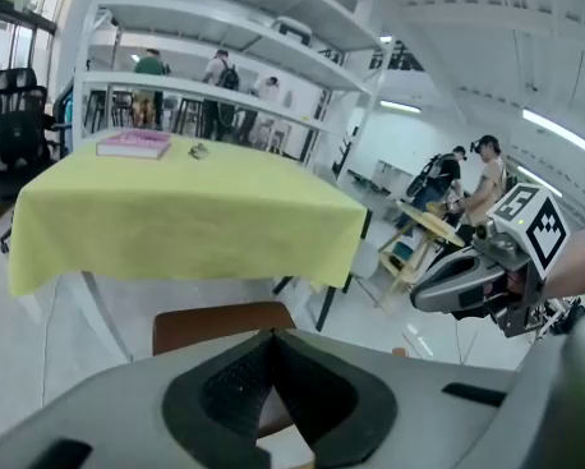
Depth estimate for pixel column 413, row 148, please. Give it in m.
It's roughly 4.12 metres from the lens.
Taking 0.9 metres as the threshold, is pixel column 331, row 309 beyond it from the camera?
Yes.
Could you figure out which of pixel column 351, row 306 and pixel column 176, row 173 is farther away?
Pixel column 351, row 306 is further.
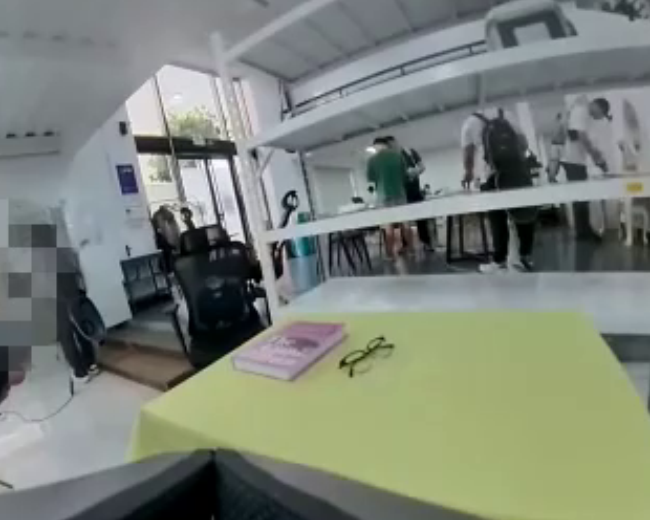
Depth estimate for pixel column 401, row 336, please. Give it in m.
It's roughly 0.74 metres from the lens.
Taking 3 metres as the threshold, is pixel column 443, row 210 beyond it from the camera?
No.
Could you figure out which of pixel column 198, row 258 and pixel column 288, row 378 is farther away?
Pixel column 198, row 258 is further.
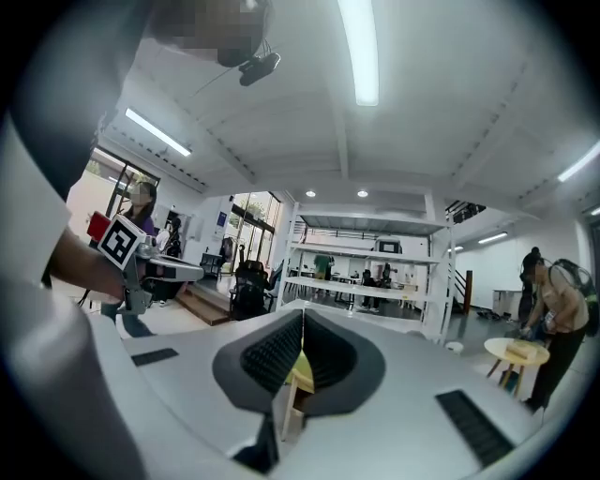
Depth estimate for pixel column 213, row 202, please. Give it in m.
It's roughly 4.06 metres from the lens.
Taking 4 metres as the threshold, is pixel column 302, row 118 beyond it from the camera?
No.
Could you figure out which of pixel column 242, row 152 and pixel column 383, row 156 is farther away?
Pixel column 242, row 152 is further.
